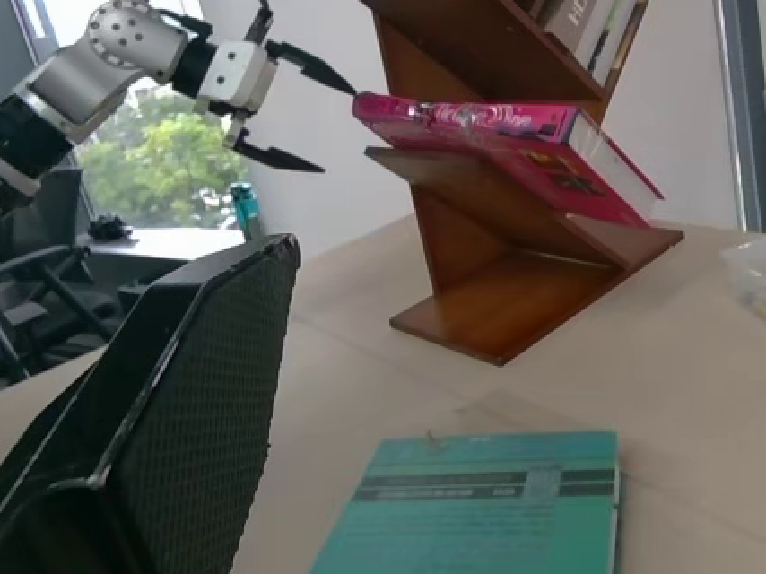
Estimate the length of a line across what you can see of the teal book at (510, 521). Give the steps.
Real span ≈ 16.3 cm
Edge pixels: (338, 521), (616, 521)
Apparent span = 616 - 338 = 278 px
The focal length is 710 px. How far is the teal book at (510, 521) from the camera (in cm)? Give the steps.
Depth = focal length × real span / apparent span = 710 × 16.3 / 278 = 41.6 cm
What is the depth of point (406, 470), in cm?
45.2
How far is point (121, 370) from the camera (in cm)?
6.5
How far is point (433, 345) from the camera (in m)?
0.65
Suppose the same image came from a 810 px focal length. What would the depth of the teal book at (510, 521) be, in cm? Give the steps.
Depth = focal length × real span / apparent span = 810 × 16.3 / 278 = 47.5 cm
